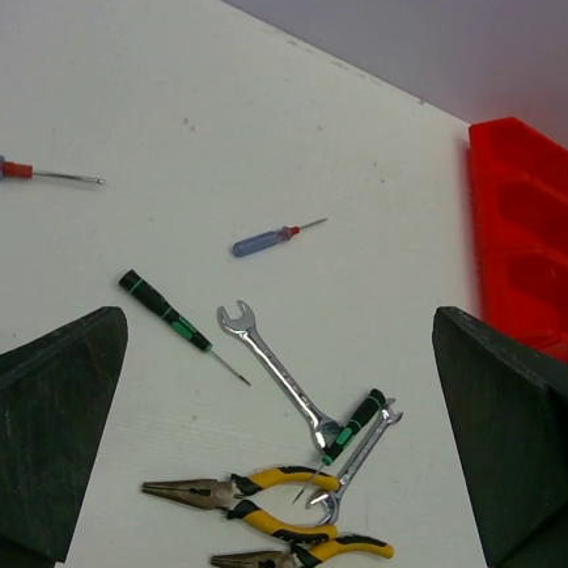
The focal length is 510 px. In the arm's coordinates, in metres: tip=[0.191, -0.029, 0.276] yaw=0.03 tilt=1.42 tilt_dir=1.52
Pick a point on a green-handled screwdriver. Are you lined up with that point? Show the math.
Green-handled screwdriver: at (132, 283)
Going straight down, the gripper lands at: (110, 458)
Gap right in the image ≈ -0.007 m (as if seen from straight overhead; perspective puts the point's pixel right of the landing spot)
Gap up in the image ≈ 0.138 m
Image right, in the arm's axes = (cos(yaw), sin(yaw)) = (cos(0.03), sin(0.03)) = (1.000, 0.030)
Image up, in the arm's axes = (-sin(yaw), cos(yaw)) = (-0.030, 1.000)
Move = gap right × image right + gap up × image up = -0.007 × (1.000, 0.030) + 0.138 × (-0.030, 1.000) = (-0.011, 0.138) m
Target = tip + move = (0.191, -0.029) + (-0.011, 0.138) = (0.180, 0.109) m
Length of the move = √((-0.011)² + 0.138²) = 0.138 m
Lined up (within 0.02 m)? 0.138 ≥ 0.02, so no
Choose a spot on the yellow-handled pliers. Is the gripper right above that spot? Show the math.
Yellow-handled pliers: at (199, 492)
Going straight down, the gripper lands at: (110, 458)
Gap right in the image ≈ 0.068 m
Gap up in the image ≈ -0.022 m
Image right, in the arm's axes = (cos(yaw), sin(yaw)) = (cos(0.03), sin(0.03)) = (1.000, 0.030)
Image up, in the arm's axes = (-sin(yaw), cos(yaw)) = (-0.030, 1.000)
Move = gap right × image right + gap up × image up = 0.068 × (1.000, 0.030) + (-0.022) × (-0.030, 1.000) = (0.069, -0.020) m
Target = tip + move = (0.191, -0.029) + (0.069, -0.020) = (0.260, -0.049) m
Length of the move = √(0.069² + (-0.020)²) = 0.072 m
Lined up (within 0.02 m)? 0.072 ≥ 0.02, so no
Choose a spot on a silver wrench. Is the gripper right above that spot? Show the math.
Silver wrench: at (244, 329)
Going straight down, the gripper lands at: (110, 458)
Gap right in the image ≈ 0.101 m
Gap up in the image ≈ 0.121 m
Image right, in the arm's axes = (cos(yaw), sin(yaw)) = (cos(0.03), sin(0.03)) = (1.000, 0.030)
Image up, in the arm's axes = (-sin(yaw), cos(yaw)) = (-0.030, 1.000)
Move = gap right × image right + gap up × image up = 0.101 × (1.000, 0.030) + 0.121 × (-0.030, 1.000) = (0.097, 0.124) m
Target = tip + move = (0.191, -0.029) + (0.097, 0.124) = (0.288, 0.095) m
Length of the move = √(0.097² + 0.124²) = 0.157 m
Lined up (within 0.02 m)? 0.157 ≥ 0.02, so no
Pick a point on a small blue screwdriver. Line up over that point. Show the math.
Small blue screwdriver: at (275, 237)
Going straight down, the gripper lands at: (110, 458)
Gap right in the image ≈ 0.129 m
Gap up in the image ≈ 0.227 m
Image right, in the arm's axes = (cos(yaw), sin(yaw)) = (cos(0.03), sin(0.03)) = (1.000, 0.030)
Image up, in the arm's axes = (-sin(yaw), cos(yaw)) = (-0.030, 1.000)
Move = gap right × image right + gap up × image up = 0.129 × (1.000, 0.030) + 0.227 × (-0.030, 1.000) = (0.122, 0.231) m
Target = tip + move = (0.191, -0.029) + (0.122, 0.231) = (0.313, 0.202) m
Length of the move = √(0.122² + 0.231²) = 0.261 m
Lined up before moving (within 0.02 m)? 0.261 ≥ 0.02, so no
